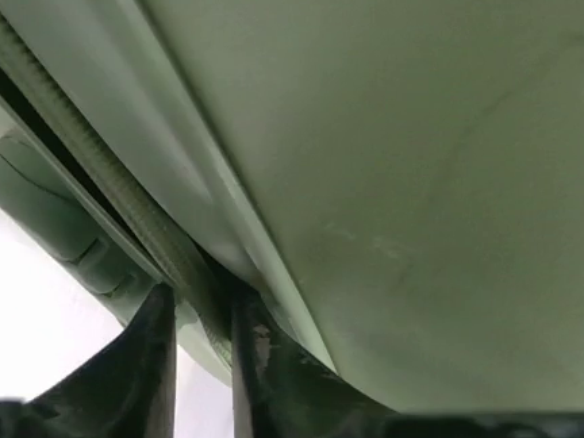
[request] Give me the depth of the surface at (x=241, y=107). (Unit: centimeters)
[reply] Roughly 9.9 cm.
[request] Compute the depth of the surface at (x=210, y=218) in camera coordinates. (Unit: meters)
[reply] Roughly 0.125 m.
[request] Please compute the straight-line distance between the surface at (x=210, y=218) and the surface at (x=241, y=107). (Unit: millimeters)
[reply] Roughly 33 mm.
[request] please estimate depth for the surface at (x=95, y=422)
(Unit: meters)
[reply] Roughly 0.065 m.
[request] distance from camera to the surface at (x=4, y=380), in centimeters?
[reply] Roughly 23.4 cm.
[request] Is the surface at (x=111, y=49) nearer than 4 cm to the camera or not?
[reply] No.
